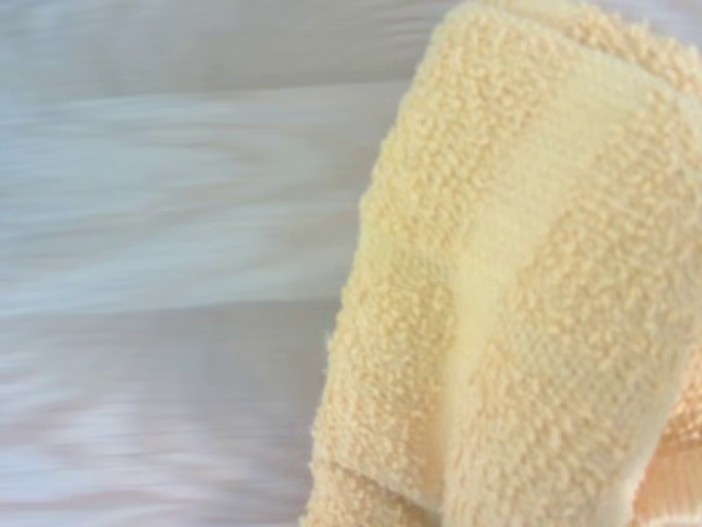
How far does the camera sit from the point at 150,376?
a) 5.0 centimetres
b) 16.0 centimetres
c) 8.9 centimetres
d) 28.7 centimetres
b)

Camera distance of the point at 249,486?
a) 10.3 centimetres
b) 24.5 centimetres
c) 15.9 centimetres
c)

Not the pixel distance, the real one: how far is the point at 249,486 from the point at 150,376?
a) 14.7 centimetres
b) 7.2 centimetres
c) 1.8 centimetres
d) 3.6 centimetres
d)

